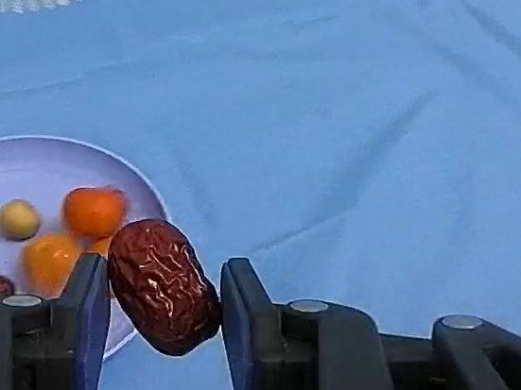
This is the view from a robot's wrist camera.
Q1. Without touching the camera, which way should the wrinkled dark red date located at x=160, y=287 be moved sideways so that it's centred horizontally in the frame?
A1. right

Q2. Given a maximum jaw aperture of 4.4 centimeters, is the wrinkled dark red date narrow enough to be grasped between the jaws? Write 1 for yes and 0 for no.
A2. 1

